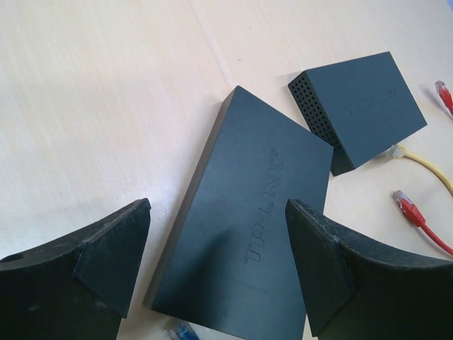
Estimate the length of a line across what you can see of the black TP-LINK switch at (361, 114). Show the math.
True size: about 9.9 cm
Edges: (336, 63), (381, 152)
Size in the image = sqrt((381 - 336)^2 + (152 - 63)^2) = 100 px
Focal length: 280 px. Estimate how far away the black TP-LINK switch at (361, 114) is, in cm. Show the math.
Distance from the camera = focal length * true size / size in the image = 280 * 9.9 / 100 = 27.7 cm
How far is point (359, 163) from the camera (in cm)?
24.9
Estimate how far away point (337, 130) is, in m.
0.25
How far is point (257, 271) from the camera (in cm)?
17.3
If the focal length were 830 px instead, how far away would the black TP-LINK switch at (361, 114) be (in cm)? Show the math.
Distance from the camera = focal length * true size / size in the image = 830 * 9.9 / 100 = 82.2 cm
